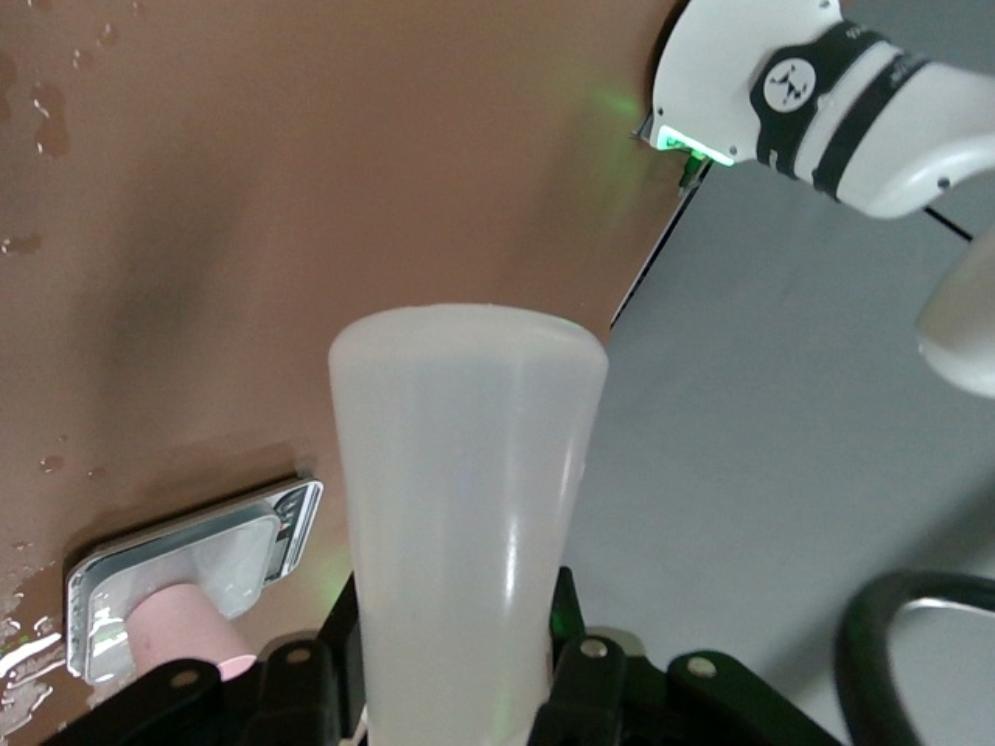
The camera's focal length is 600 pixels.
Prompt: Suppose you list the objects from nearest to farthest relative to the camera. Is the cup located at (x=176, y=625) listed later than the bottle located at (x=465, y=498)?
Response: yes

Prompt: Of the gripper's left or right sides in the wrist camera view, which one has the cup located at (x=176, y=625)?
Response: left

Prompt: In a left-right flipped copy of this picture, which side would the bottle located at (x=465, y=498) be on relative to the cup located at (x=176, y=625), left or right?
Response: left

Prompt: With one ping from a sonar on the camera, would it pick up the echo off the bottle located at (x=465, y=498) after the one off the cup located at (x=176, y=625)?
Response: no

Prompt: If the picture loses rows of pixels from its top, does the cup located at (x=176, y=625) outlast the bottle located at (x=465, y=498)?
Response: yes

